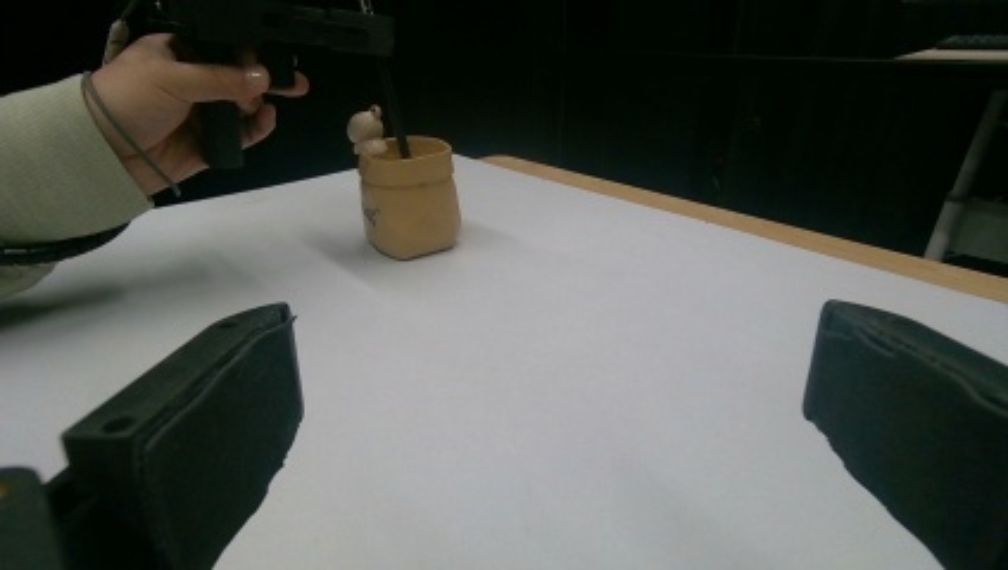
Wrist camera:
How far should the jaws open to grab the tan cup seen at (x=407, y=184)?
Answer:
approximately 7.1 centimeters
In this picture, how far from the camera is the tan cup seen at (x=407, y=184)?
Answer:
approximately 36.4 centimeters
